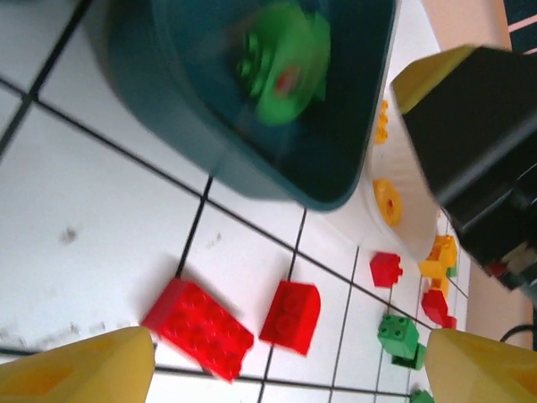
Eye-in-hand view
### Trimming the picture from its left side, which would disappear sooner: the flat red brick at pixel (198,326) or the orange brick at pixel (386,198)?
the flat red brick

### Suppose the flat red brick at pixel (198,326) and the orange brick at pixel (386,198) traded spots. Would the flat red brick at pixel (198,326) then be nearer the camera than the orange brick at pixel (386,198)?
no

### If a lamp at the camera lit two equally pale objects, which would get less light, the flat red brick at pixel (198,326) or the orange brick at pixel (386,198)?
the orange brick

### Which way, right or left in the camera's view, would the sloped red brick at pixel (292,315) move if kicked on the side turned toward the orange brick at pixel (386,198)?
left

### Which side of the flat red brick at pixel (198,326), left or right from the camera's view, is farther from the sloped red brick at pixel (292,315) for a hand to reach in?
left

